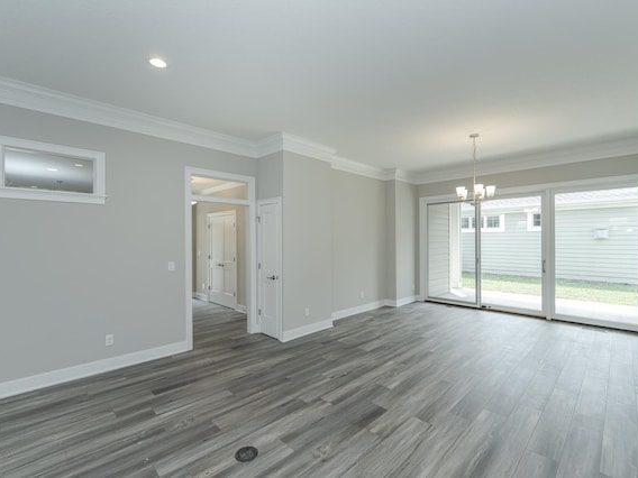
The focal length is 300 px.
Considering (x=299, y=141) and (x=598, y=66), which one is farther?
(x=299, y=141)

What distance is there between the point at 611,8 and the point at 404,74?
1447 millimetres

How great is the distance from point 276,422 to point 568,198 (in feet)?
20.6

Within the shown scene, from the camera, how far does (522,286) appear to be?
615cm

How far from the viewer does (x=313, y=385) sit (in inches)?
127

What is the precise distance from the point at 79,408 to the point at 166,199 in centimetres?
249

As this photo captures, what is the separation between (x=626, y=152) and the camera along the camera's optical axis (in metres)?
4.91

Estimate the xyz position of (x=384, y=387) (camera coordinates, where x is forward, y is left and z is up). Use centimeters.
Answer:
(316, -69, -157)

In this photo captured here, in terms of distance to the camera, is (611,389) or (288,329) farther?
(288,329)

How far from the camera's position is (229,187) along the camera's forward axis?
22.4ft

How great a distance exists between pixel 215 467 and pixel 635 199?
6.98 meters

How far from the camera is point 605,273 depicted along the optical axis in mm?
5208

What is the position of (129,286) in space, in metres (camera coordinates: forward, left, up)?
(3.78, 2.37, -0.60)

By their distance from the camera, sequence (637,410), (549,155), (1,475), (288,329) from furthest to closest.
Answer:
(549,155) > (288,329) > (637,410) > (1,475)

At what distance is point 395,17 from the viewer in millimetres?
2144

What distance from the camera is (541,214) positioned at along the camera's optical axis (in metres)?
5.81

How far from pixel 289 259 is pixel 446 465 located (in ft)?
10.6

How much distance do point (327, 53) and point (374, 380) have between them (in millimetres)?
3282

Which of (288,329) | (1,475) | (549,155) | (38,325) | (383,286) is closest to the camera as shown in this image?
(1,475)

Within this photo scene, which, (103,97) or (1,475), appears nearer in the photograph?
(1,475)

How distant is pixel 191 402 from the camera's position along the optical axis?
2.91 metres

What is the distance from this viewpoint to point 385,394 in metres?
3.03

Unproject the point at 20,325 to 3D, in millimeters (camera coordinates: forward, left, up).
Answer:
(3108, 3058, -895)
